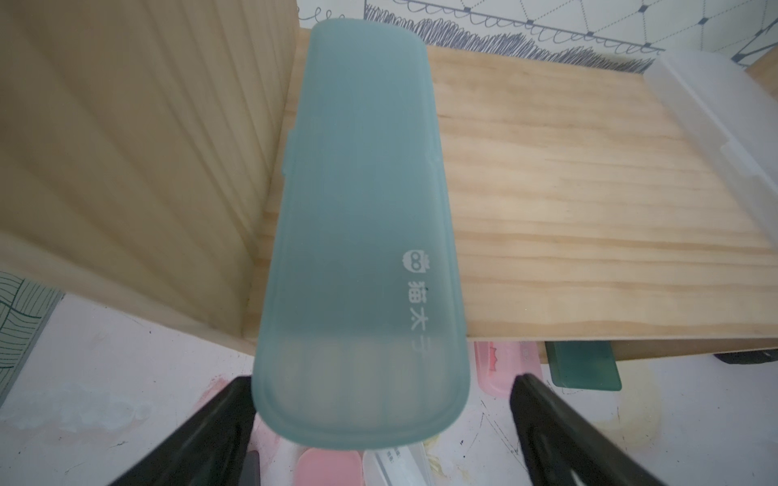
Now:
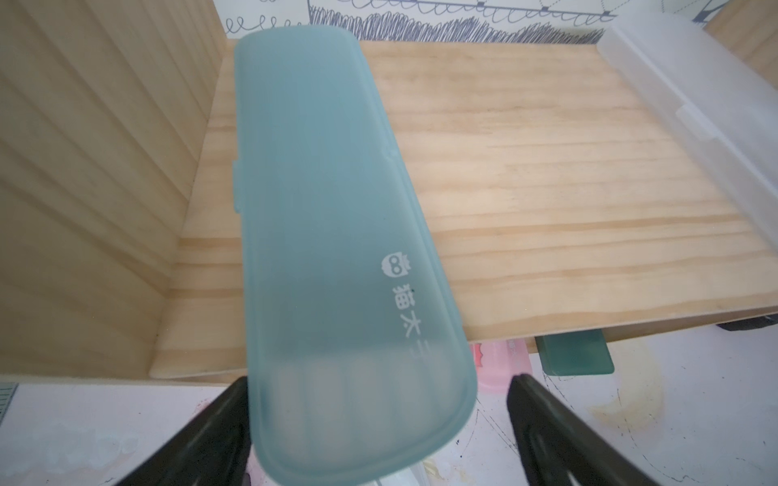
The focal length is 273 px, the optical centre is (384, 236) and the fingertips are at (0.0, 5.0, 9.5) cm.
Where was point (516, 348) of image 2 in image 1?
[529, 356]
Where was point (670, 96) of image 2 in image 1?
[716, 132]
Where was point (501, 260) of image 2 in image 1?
[558, 266]
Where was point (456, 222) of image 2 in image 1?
[516, 226]
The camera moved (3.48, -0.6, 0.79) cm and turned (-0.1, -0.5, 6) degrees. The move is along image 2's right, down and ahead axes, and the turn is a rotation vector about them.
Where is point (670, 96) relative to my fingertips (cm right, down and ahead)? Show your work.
Match in image 1: (716, 132)
Lens distortion: small
Corrected for the turn = (716, 132) rotated by (0.1, 0.5, -6) degrees = (709, 96)
Shift in x = 709 − 670 = 39 px
Pixels from centre = 709 − 384 = 325 px
Depth = (focal length × move right − pixels from centre × move ahead) ÷ shift = (273 × 3.48 − 325 × 0.79) ÷ 39 = (950.04 − 256.75) ÷ 39 = 693.29 ÷ 39 = 17.8 cm
Right of the camera ≈ 18.8 cm
Down from the camera ≈ -8.5 cm
Offset = (right, down, depth) − fingertips = (18.8, -8.5, 17.8) − (0.0, 5.0, 9.5) = (18.8, -13.5, 8.3) cm
If I closed now, would that point be between the fingertips? no
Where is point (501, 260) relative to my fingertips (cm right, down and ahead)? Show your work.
Match in image 1: (558, 266)
Lens distortion: small
Corrected for the turn = (558, 266) rotated by (0.1, 0.5, -6) degrees = (564, 247)
Shift in x = 564 − 501 = 63 px
Pixels from centre = 564 − 384 = 180 px
Depth = (focal length × move right − pixels from centre × move ahead) ÷ shift = (273 × 3.48 − 180 × 0.79) ÷ 63 = (950.04 − 142.2) ÷ 63 = 807.84 ÷ 63 = 12.8 cm
Right of the camera = (x − centre x) × depth ÷ focal length = (501 − 384) × 12.8 ÷ 273 = 5.5 cm
Down from the camera = (y − centre y) × depth ÷ focal length = (260 − 236) × 12.8 ÷ 273 = 1.1 cm
Offset = (right, down, depth) − fingertips = (5.5, 1.1, 12.8) − (0.0, 5.0, 9.5) = (5.5, -3.9, 3.3) cm
If I closed now, would that point be between the fingertips? no
